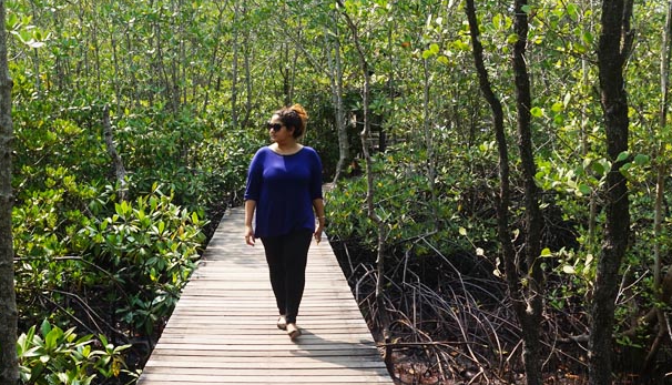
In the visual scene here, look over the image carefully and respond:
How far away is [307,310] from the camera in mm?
4176

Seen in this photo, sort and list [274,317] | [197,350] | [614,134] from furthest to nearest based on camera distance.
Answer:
1. [274,317]
2. [197,350]
3. [614,134]

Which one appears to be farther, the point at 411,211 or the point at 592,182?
the point at 411,211

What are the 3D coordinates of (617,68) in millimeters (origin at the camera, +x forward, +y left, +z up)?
(2801, -1176, 525)

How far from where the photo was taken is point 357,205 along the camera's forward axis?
760 cm

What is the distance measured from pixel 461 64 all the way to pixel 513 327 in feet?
9.20

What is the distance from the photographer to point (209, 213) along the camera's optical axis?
8539 millimetres

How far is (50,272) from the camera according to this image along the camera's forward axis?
402 cm

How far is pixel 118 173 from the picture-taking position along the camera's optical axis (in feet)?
22.0

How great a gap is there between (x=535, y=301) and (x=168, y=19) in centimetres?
590

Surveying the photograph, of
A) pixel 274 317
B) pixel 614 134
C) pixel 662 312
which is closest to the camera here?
pixel 614 134

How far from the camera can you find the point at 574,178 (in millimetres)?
3327

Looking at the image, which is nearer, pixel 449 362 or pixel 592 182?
pixel 592 182

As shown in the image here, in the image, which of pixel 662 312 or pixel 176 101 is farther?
pixel 176 101

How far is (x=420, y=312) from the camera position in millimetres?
6758

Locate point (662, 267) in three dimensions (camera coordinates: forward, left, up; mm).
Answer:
(6077, -2946, -689)

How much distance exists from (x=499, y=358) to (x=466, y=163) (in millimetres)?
2896

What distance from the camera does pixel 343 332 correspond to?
3.75 meters

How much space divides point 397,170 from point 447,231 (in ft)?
5.02

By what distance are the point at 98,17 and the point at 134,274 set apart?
14.7 feet

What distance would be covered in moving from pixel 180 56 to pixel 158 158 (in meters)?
2.25

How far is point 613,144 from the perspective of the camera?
2823mm

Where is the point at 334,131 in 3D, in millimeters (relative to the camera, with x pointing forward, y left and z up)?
(14596, 66, 1421)
